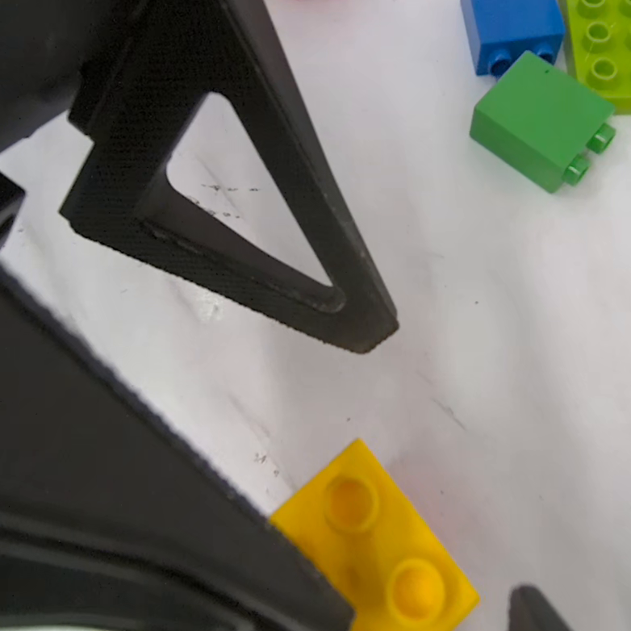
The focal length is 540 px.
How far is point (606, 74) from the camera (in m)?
0.199
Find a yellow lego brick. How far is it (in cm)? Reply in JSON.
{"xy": [357, 526], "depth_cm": 8.7}
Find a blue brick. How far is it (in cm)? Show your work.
Pixel: (512, 14)
Endpoints: (465, 25), (557, 3)
Apparent size = √((557 - 465)² + (25 - 3)²) = 95 px
Physical size ≈ 3.4 cm
Depth = focal length · physical size / apparent size = 540 · 3.4 / 95 = 19.3 cm
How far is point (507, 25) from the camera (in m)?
0.202
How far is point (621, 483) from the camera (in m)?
0.162
